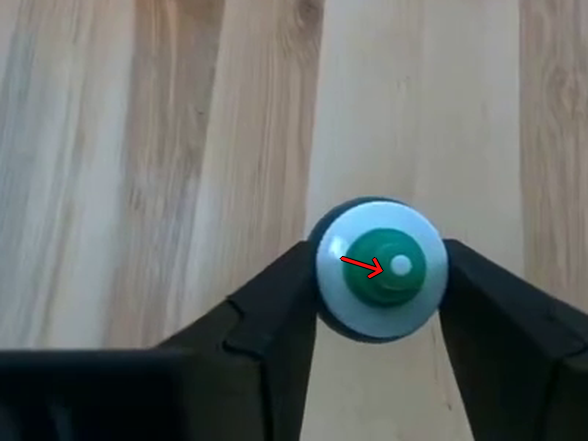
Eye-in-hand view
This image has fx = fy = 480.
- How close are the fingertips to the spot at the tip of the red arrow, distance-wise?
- 0.9 in.
